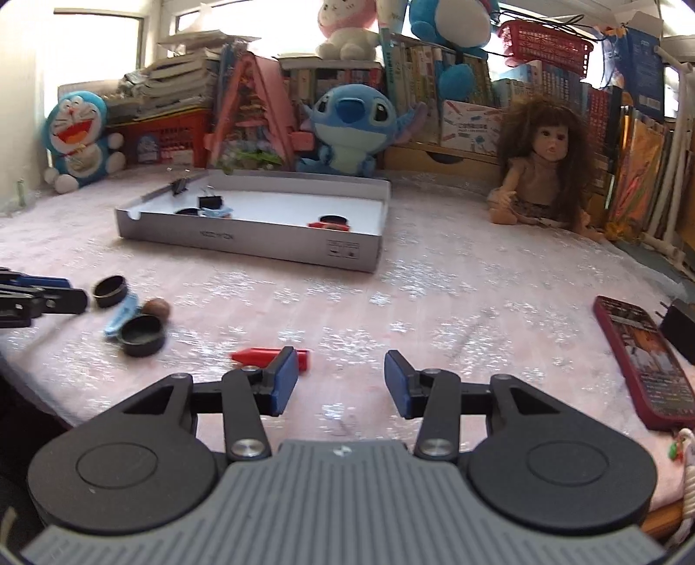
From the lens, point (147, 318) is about 18.8 centimetres away.
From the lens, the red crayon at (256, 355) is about 17.6 centimetres away.
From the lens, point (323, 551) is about 3.3 centimetres away.
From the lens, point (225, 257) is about 29.1 centimetres away.
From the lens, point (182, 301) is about 22.7 centimetres away.
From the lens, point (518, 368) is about 18.7 centimetres away.
